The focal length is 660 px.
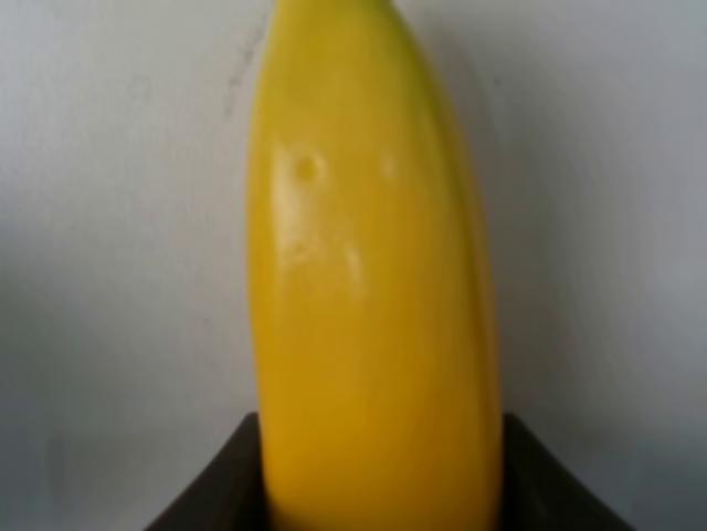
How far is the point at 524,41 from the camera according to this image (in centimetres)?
11.2

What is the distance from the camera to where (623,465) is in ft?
0.367

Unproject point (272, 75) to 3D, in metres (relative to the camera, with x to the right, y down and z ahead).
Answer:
(-0.010, -0.026, 0.089)

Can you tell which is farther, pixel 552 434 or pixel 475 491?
pixel 552 434

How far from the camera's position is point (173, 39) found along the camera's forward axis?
0.109 metres

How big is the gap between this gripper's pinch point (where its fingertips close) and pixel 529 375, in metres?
0.030

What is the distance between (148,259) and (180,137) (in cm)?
2.2

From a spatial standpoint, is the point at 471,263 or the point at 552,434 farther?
the point at 552,434

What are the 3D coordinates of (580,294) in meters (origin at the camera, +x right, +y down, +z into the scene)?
(0.041, 0.004, 0.120)

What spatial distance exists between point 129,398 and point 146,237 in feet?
0.097

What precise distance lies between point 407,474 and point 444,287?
0.95 inches

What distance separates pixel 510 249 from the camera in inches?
4.66

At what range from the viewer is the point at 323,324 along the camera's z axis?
0.085m

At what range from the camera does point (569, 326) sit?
121 mm

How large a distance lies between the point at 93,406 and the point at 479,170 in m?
0.081

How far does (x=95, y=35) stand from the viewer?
109 millimetres

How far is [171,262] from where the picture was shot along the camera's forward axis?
11.6cm

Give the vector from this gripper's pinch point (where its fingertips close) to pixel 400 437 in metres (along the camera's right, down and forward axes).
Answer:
(0.002, -0.010, -0.035)

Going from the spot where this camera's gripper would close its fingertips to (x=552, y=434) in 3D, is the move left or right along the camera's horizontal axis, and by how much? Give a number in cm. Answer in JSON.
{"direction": "right", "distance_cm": 3.3}

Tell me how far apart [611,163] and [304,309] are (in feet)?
0.210

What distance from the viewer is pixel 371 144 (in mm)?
83

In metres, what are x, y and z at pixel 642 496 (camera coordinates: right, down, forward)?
(0.046, 0.035, 0.105)

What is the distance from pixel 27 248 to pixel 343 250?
0.206 feet

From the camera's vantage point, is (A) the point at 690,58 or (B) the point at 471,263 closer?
(B) the point at 471,263
